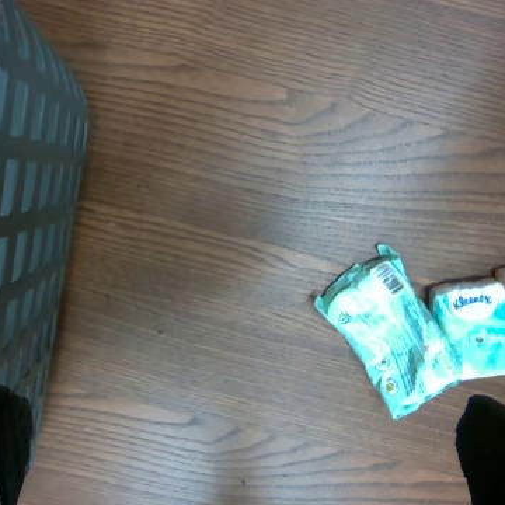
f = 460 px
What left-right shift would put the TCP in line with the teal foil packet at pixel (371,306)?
right 102 mm
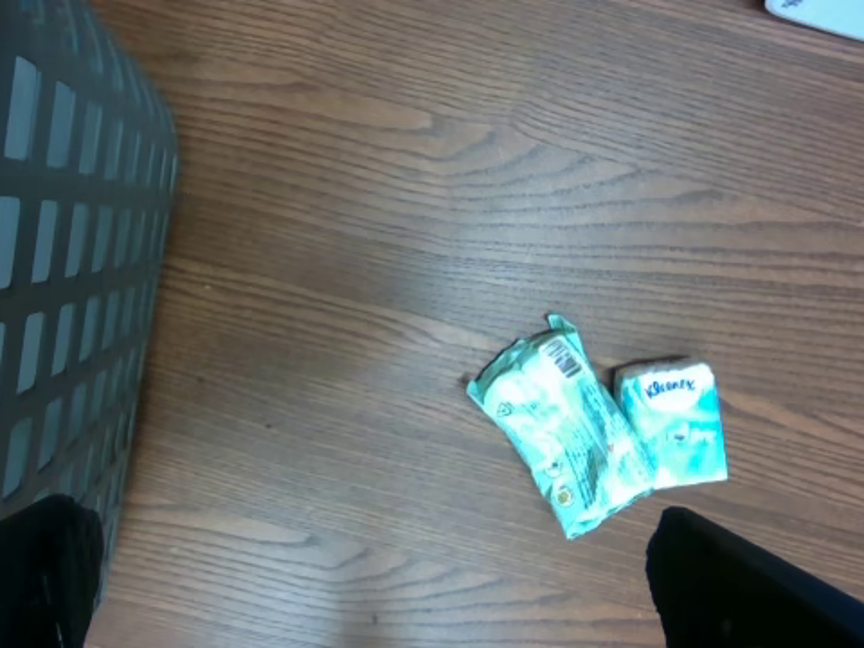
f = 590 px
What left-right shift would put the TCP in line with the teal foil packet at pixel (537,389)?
right 102 mm
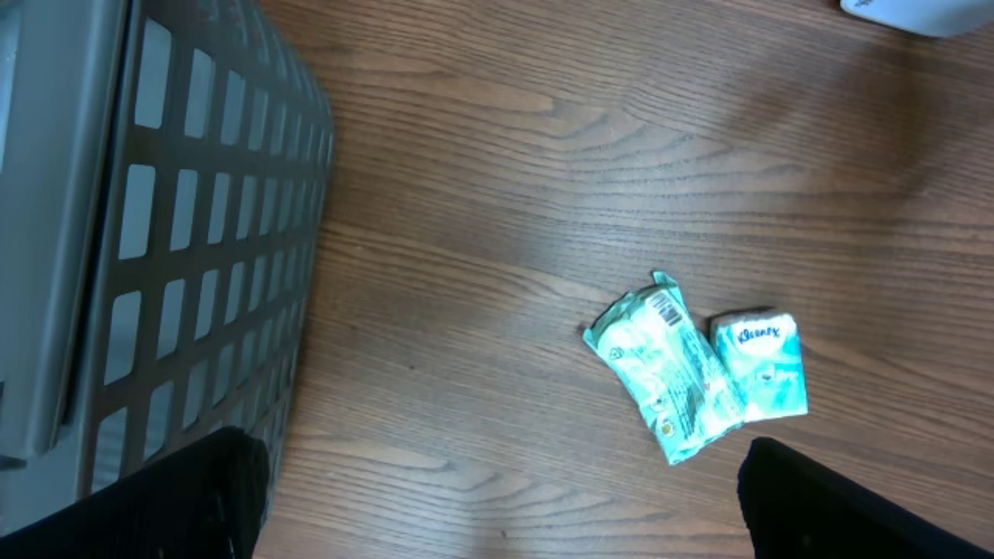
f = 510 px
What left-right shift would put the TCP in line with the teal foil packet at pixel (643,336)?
right 102 mm
